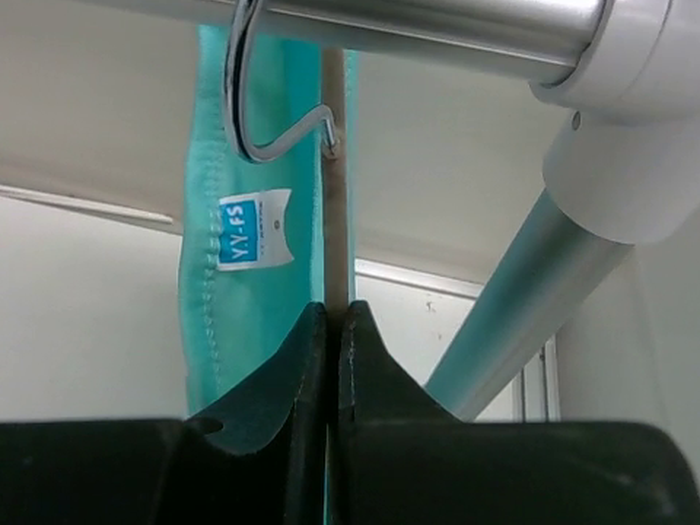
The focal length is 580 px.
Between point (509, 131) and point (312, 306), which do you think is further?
point (509, 131)

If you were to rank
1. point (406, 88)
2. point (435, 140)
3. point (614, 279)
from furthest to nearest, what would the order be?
point (614, 279) > point (435, 140) > point (406, 88)

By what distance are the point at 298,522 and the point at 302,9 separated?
0.113 metres

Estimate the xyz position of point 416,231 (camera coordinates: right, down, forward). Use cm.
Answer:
(8.2, -3.9, 70.8)

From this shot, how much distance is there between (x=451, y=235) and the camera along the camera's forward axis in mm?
707

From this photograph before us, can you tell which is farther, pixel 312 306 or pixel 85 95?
pixel 85 95

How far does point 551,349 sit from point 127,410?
51.9cm

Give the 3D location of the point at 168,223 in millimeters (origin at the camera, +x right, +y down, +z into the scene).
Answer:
(-230, -49, 735)

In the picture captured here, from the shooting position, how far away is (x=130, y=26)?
0.505m

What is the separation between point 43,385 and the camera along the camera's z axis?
1.982ft

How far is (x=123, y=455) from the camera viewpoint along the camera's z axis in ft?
0.109

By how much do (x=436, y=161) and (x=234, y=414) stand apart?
0.545 meters

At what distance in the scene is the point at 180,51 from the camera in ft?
1.711

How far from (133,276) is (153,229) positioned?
71 millimetres

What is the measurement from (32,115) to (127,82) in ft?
0.457

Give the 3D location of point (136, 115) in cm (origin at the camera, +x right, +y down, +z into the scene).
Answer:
(-22.4, -15.4, 60.0)

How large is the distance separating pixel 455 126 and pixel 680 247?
252mm

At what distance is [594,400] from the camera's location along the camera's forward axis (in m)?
0.669

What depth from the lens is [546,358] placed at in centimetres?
74.8

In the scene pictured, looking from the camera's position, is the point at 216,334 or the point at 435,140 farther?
the point at 435,140

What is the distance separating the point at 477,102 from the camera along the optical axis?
0.523 meters

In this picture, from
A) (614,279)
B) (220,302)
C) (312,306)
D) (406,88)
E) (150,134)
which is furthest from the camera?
(614,279)

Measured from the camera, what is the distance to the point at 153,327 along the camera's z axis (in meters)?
0.659
